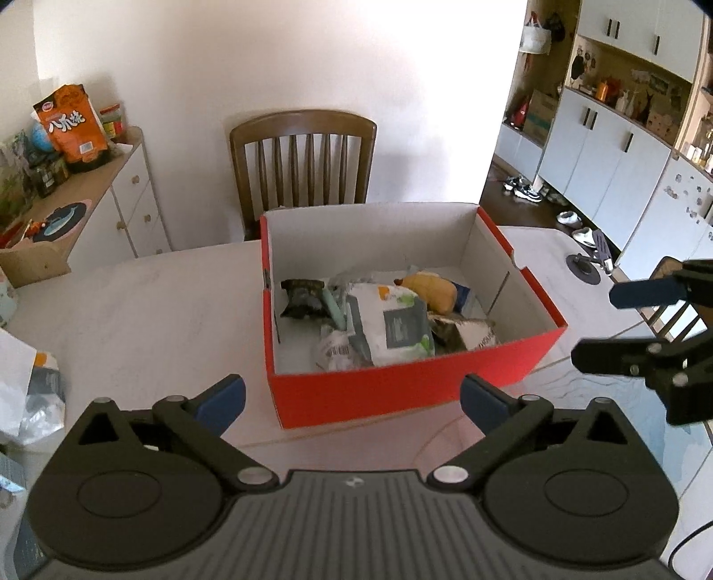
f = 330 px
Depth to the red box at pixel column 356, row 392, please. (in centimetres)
approx. 26.4 centimetres
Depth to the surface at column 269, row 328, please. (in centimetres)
approx. 25.8 centimetres
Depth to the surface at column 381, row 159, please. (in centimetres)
approx. 108.1 centimetres
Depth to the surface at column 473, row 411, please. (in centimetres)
approx. 12.2 centimetres
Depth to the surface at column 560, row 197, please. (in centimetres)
approx. 206.5 centimetres
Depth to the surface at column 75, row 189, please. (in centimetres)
approx. 58.3 centimetres
